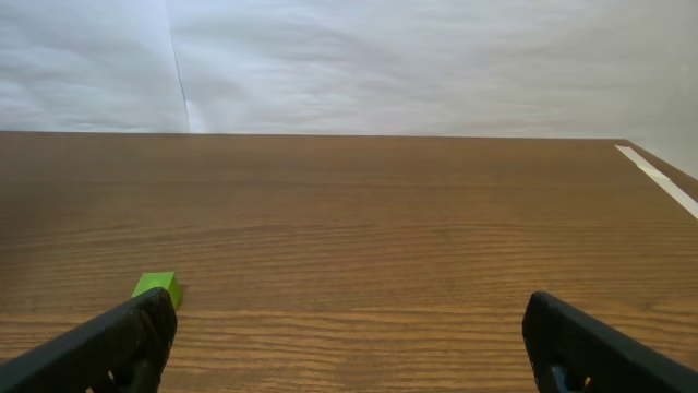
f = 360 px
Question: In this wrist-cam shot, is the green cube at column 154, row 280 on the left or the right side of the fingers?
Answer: Left

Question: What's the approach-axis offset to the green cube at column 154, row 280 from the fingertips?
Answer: 6.3 inches

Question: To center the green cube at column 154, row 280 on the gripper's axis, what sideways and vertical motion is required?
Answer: 6.6 inches to the left, 5.1 inches down

